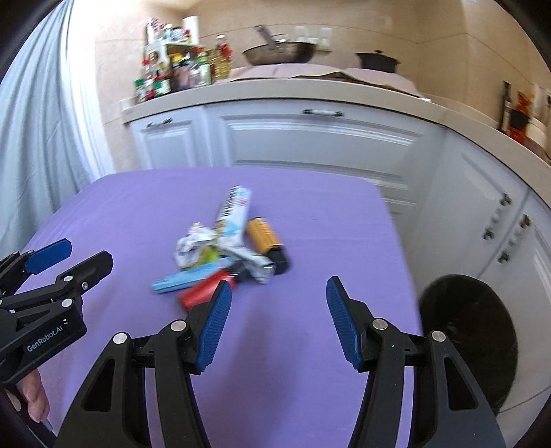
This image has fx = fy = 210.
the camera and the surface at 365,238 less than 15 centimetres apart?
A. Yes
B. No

B

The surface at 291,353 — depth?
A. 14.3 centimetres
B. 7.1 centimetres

A

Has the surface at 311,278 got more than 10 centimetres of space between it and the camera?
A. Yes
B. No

A

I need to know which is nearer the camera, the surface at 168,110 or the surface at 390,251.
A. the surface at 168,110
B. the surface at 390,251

B

